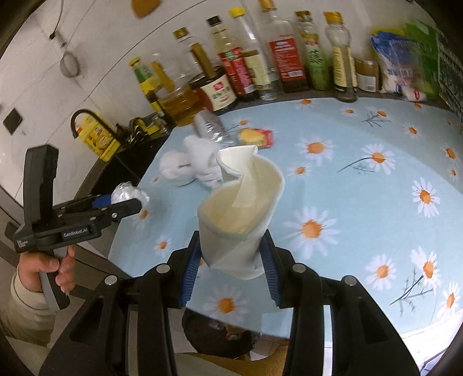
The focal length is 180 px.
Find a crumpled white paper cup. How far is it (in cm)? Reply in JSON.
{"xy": [240, 214], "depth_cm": 11.6}
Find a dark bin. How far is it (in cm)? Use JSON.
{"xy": [217, 335], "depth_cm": 48.5}
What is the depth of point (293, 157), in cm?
25.9
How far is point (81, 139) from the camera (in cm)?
55.8
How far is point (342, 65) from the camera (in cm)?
21.9
